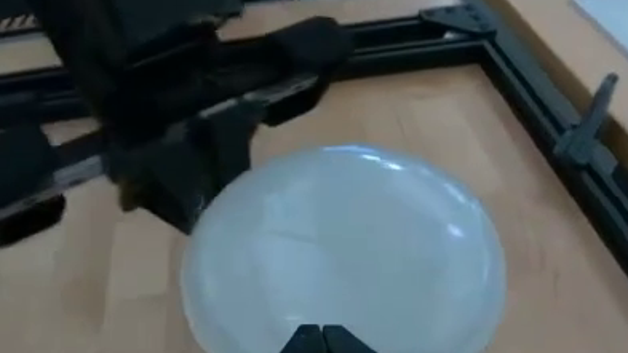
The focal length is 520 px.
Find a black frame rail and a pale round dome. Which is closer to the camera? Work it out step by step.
Black frame rail: at (454, 35), depth ≈ 50.8 cm
Pale round dome: at (345, 238), depth ≈ 13.9 cm
Depths: 13.9 < 50.8
Closer: pale round dome
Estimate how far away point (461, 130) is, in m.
0.445
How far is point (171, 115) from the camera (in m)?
0.233
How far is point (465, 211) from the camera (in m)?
0.141
